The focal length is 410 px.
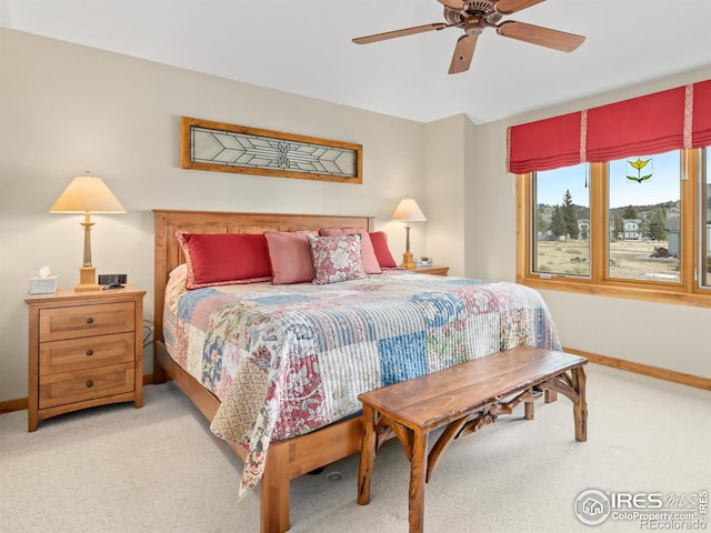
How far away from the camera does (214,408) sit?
2035mm

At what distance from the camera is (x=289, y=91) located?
3.75 m

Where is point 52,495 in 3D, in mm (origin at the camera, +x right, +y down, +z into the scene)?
(-1292, 979, 1770)

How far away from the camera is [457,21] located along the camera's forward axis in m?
2.05

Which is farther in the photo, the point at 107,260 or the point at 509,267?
the point at 509,267

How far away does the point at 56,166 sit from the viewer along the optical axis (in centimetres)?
280

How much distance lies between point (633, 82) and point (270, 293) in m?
3.34

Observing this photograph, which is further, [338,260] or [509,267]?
[509,267]

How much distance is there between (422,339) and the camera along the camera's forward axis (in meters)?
2.03

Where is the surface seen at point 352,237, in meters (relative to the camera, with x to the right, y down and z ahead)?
(-0.02, -0.23, 3.30)

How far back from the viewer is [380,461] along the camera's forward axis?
2.03 meters

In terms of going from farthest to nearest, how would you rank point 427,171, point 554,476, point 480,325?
1. point 427,171
2. point 480,325
3. point 554,476

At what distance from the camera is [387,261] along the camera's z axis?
3.76 metres

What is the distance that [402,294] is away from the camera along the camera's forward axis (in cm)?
233

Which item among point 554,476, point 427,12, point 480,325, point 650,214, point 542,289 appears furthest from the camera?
point 542,289

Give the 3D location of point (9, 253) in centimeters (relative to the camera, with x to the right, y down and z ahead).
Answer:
(-224, -8, 268)

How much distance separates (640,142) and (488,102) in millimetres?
1382

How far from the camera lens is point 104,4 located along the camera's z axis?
2547 millimetres

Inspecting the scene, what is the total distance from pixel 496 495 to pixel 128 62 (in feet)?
11.7

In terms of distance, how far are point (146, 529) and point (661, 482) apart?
2.17 meters

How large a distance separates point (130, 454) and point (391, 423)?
55.8 inches

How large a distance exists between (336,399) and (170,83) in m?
2.80
